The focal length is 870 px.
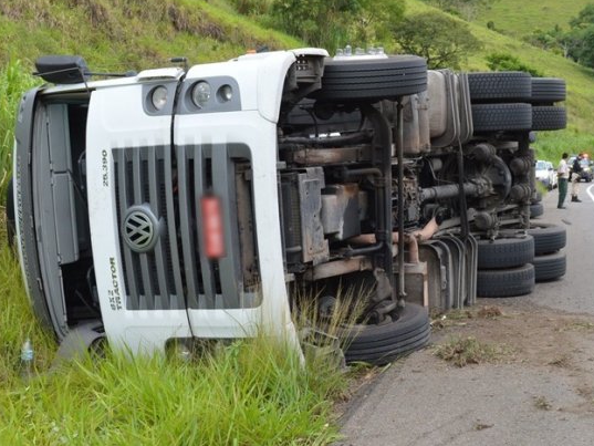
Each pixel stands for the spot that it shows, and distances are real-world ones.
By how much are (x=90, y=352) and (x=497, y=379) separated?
8.08ft

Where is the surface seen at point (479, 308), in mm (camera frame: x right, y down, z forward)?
(1616, 754, 7709)

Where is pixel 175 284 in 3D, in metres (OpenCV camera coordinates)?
(-0.68, 0.35, 4.93)

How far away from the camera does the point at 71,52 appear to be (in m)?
18.7

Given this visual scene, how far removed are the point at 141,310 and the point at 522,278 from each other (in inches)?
177

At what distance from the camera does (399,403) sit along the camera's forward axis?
15.9 feet

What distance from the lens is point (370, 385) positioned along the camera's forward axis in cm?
523

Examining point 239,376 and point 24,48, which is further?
point 24,48

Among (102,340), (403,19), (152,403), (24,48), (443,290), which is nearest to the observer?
(152,403)

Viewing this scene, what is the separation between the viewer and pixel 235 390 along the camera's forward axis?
4378 millimetres

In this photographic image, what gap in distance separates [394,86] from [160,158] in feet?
5.63

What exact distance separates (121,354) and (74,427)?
0.84 m

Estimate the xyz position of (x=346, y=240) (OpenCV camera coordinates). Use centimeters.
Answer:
(35, 12, 607)

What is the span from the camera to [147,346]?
5063 millimetres

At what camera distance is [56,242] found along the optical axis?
18.1 feet

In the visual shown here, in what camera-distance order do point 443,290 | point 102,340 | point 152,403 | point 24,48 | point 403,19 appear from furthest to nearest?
point 403,19 > point 24,48 > point 443,290 > point 102,340 > point 152,403

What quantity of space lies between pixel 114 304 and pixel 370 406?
159 cm

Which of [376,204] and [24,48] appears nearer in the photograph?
[376,204]

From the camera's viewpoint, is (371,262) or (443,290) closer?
(371,262)

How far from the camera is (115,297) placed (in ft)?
16.8

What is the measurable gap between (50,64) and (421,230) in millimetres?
3245

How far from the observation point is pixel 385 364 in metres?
5.63

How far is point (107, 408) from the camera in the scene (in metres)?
4.37
